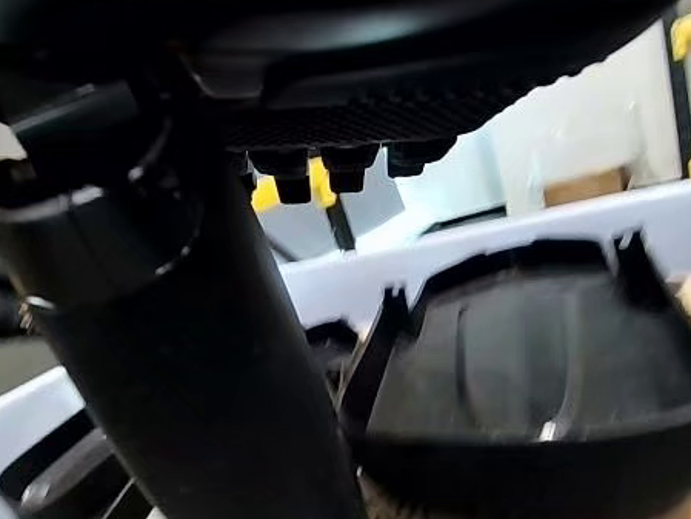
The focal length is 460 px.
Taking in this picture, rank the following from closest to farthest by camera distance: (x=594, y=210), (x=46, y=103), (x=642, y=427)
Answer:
(x=46, y=103) < (x=642, y=427) < (x=594, y=210)

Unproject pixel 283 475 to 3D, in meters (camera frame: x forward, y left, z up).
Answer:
(0.073, 0.010, -0.036)

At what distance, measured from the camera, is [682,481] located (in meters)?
0.121

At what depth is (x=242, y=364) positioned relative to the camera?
64 millimetres

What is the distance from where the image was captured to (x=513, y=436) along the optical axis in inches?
5.65

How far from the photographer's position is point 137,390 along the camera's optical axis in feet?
0.196

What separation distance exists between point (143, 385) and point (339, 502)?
4.5cm

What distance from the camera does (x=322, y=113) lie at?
65 mm

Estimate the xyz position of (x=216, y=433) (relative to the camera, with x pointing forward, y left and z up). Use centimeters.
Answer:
(6.5, 1.9, -2.6)

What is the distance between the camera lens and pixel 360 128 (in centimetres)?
7.1

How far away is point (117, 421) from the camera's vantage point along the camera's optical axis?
2.47 inches

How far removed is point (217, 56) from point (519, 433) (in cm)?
14.0

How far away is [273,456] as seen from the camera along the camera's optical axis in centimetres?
7.1

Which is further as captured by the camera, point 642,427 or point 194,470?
point 642,427

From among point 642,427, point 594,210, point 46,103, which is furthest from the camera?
point 594,210

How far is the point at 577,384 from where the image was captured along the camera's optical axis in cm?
16.3

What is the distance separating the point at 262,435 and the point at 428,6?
2.33 inches

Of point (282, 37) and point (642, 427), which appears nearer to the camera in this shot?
point (282, 37)

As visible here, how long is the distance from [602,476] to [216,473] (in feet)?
0.353

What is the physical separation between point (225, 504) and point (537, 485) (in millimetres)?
98

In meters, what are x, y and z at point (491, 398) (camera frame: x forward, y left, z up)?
(0.173, -0.054, -0.052)
